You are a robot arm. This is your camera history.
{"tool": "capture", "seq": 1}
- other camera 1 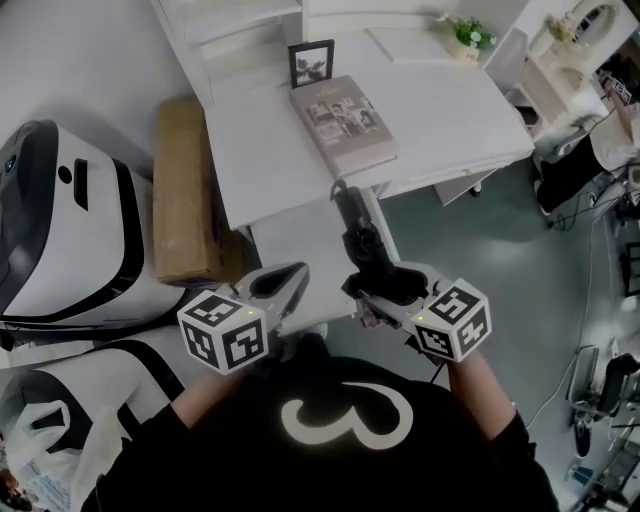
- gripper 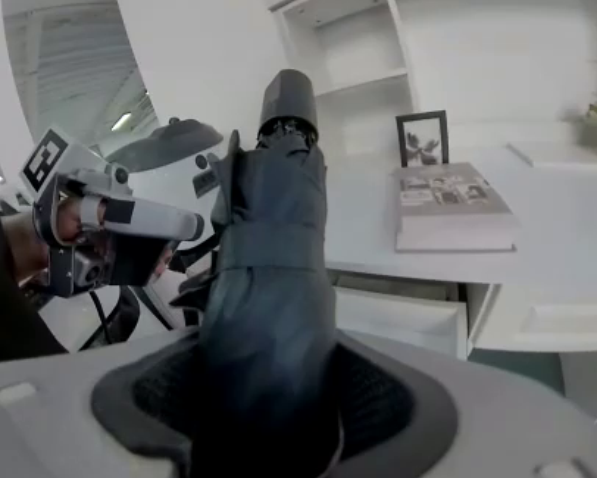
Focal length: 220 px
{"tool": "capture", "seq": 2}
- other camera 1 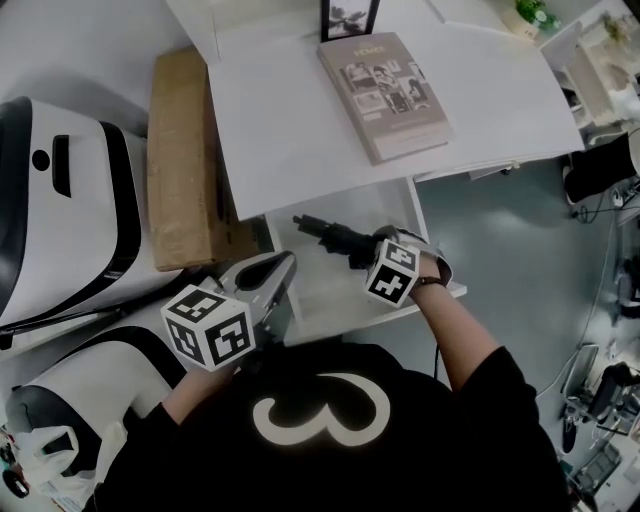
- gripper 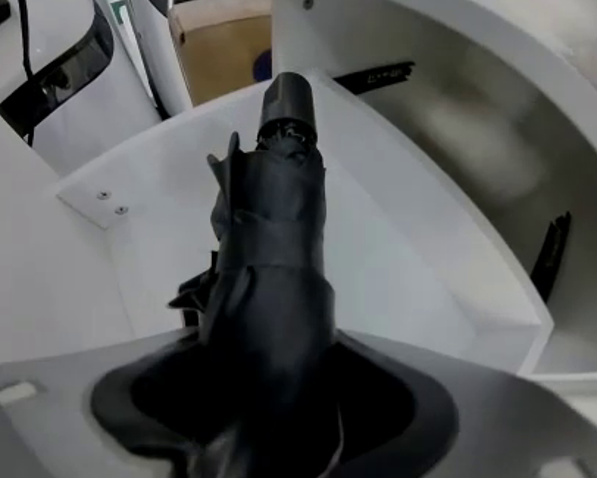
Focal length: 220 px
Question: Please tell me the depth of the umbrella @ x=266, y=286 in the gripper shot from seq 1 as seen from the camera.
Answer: about 89 mm

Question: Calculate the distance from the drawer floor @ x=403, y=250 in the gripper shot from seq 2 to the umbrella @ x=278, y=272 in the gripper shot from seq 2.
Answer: about 190 mm

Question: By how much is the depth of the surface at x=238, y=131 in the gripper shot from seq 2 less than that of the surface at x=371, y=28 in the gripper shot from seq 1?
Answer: 312 mm

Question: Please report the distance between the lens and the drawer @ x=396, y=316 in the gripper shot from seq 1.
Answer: about 419 mm

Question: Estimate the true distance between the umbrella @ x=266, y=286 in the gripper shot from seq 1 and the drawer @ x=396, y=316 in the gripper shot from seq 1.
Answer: about 411 mm

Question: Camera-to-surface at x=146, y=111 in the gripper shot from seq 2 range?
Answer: about 471 mm

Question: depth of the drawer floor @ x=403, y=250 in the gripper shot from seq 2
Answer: about 237 mm

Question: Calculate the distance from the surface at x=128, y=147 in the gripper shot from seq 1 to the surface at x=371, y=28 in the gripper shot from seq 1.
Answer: about 886 mm

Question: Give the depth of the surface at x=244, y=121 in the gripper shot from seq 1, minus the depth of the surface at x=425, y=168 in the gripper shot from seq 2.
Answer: 775 mm

